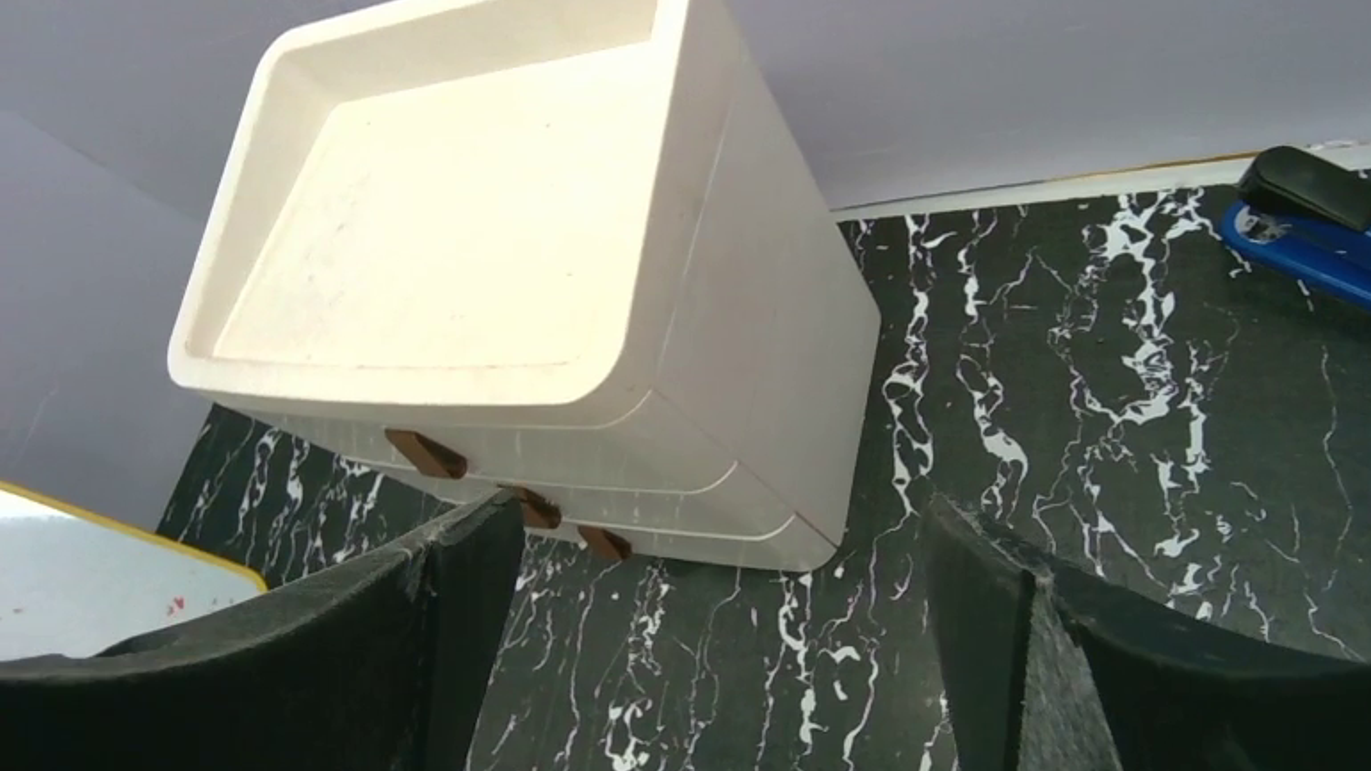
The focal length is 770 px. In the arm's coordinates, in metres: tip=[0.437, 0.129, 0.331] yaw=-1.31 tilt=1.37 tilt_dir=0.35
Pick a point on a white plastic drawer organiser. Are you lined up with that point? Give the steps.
White plastic drawer organiser: pixel (526, 294)
Going straight down, the gripper lands at: (976, 702)
Gap right in the picture ~ -0.126 m
Gap up in the picture ~ 0.142 m
Picture right, in the arm's axes = (cos(yaw), sin(yaw)) = (cos(-1.31), sin(-1.31)) = (0.258, -0.966)
Picture up, in the arm's axes = (-sin(yaw), cos(yaw)) = (0.966, 0.258)
Move = gap right * picture right + gap up * picture up = -0.126 * (0.258, -0.966) + 0.142 * (0.966, 0.258) = (0.105, 0.158) m
New position = tip + move = (0.437, 0.129) + (0.105, 0.158) = (0.542, 0.287) m
Length of the move = sqrt(0.105**2 + 0.158**2) = 0.190 m
Lined up (within 0.02 m)? 0.190 >= 0.02, so no
